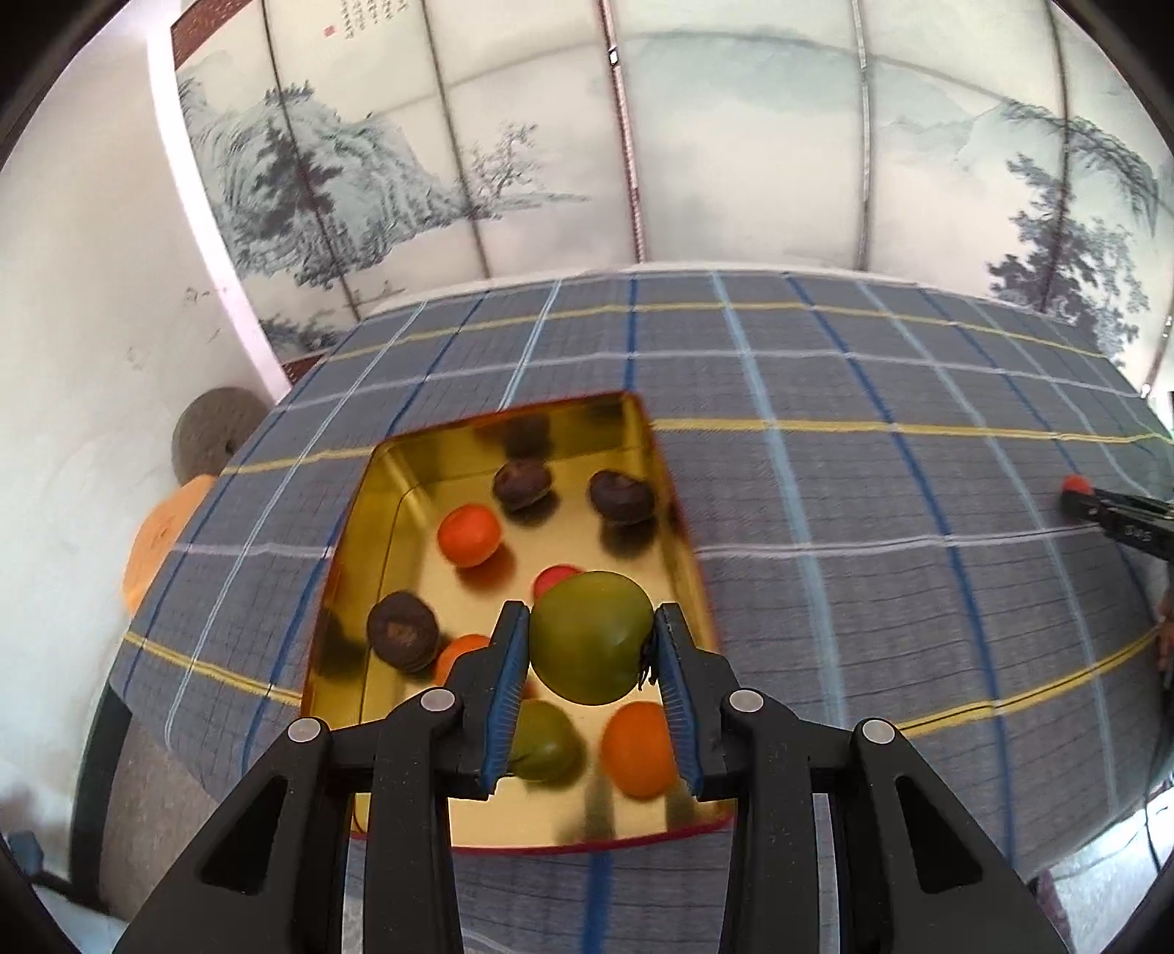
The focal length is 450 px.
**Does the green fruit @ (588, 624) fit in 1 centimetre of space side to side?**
No

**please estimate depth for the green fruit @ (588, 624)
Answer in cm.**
10.7 centimetres

